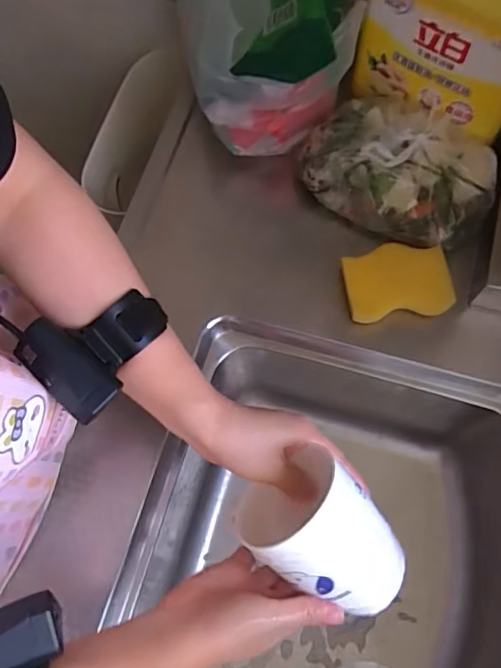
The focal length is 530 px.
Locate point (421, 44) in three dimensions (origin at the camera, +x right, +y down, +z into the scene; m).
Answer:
(0.163, -0.274, 0.501)

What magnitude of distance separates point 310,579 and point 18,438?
0.20 meters

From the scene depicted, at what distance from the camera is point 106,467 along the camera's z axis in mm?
560

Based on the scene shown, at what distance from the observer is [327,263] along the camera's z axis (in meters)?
0.69

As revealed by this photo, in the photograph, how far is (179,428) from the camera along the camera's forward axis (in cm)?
37.1

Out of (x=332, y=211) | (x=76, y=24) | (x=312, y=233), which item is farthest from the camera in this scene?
(x=76, y=24)

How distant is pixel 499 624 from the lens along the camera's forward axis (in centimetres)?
60.5

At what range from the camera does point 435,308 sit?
526mm

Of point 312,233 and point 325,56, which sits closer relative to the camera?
point 325,56

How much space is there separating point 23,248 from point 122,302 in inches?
2.73

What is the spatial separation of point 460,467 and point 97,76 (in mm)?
790

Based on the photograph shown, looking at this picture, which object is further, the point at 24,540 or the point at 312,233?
the point at 312,233

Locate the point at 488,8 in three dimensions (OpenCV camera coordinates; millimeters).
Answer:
(214, -290, 474)

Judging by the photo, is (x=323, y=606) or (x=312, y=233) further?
(x=312, y=233)

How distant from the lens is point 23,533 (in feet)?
1.45

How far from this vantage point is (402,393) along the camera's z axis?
555 mm

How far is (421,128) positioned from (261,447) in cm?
36.1

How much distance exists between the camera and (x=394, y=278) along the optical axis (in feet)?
1.74

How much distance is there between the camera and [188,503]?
574 millimetres

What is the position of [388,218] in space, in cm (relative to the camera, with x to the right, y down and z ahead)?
(14.2, -11.8, 54.0)

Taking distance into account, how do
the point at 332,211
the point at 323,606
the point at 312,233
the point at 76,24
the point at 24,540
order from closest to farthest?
the point at 323,606
the point at 24,540
the point at 332,211
the point at 312,233
the point at 76,24

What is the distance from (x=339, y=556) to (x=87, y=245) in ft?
0.85

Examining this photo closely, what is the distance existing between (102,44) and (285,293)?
0.46 m
